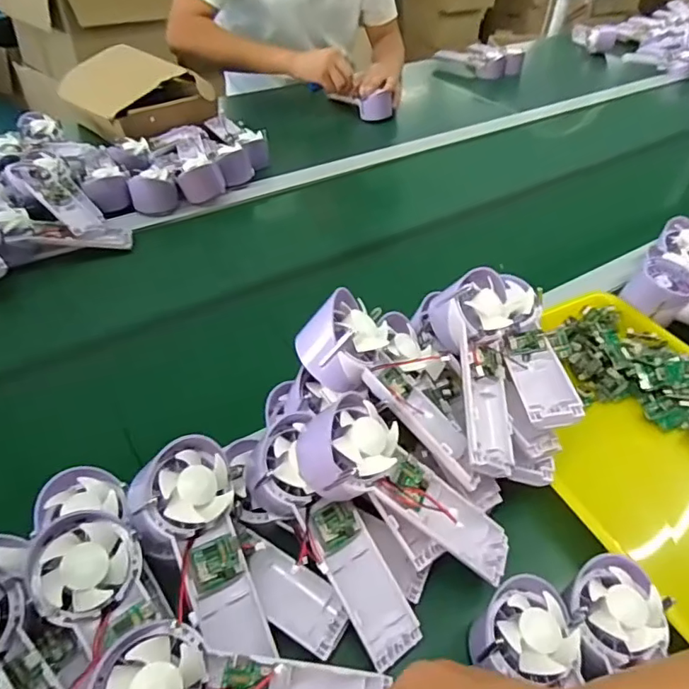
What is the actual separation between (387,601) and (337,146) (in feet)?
3.558

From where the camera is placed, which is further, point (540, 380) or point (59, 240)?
point (59, 240)

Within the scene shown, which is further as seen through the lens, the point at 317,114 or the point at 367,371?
the point at 317,114

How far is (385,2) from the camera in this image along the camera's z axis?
1.174 meters

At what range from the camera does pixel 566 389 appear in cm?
41.6

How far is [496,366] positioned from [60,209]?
590 millimetres

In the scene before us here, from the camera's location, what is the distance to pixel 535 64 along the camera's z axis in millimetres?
1296

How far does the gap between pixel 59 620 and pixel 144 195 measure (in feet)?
1.886

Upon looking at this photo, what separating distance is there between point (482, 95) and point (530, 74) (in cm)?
17.1

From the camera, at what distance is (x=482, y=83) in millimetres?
1227

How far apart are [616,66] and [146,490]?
59.51 inches

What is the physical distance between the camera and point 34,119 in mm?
846

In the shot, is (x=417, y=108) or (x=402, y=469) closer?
(x=402, y=469)

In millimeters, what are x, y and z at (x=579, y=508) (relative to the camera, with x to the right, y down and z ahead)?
(185, 129, 412)

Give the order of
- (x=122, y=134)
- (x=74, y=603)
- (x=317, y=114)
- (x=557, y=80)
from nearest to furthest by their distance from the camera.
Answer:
(x=74, y=603), (x=122, y=134), (x=317, y=114), (x=557, y=80)

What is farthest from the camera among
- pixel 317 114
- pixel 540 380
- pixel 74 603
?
pixel 317 114

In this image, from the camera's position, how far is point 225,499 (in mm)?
349

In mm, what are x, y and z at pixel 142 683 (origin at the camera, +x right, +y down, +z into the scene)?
(-102, 171, 264)

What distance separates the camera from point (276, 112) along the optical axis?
3.877 feet

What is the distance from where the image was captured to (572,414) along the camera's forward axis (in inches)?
15.53

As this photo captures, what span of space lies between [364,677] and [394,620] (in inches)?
1.74

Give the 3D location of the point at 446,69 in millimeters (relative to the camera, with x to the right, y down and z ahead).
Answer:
(240, -650, 1239)

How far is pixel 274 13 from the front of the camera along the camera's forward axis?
1.061 m
